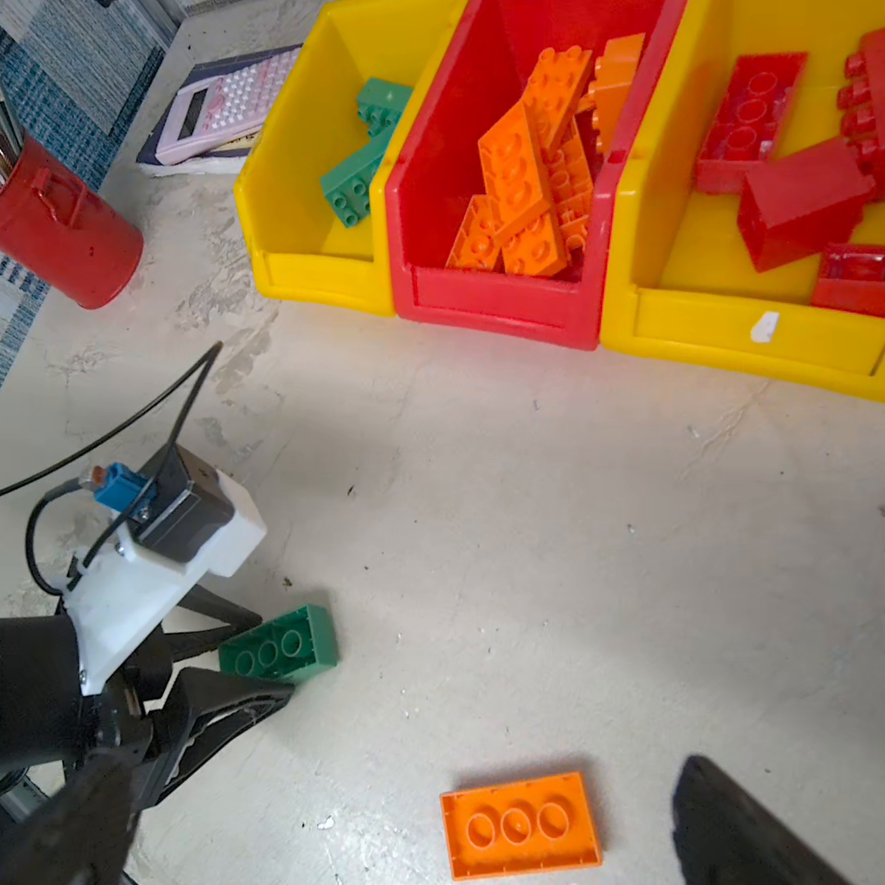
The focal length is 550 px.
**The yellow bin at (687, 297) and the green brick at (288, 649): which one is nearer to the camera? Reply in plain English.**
The yellow bin, by the look of it.

